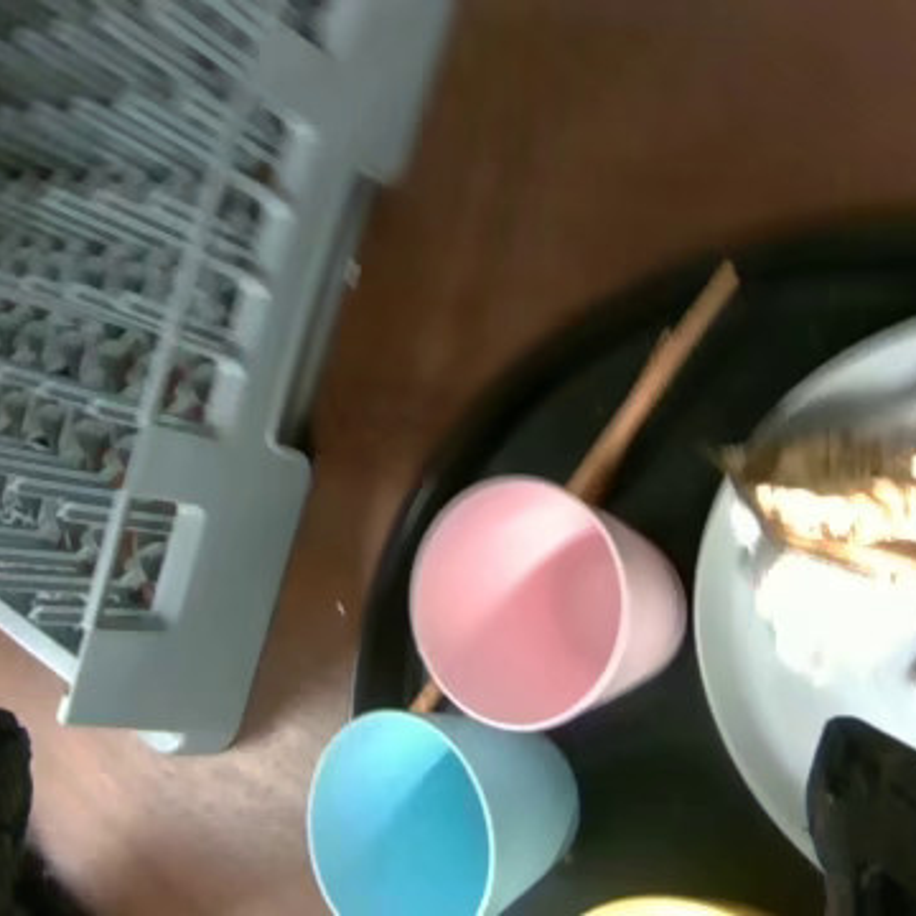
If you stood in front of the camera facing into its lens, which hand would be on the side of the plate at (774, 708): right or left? left
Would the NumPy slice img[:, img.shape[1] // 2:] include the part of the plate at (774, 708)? yes
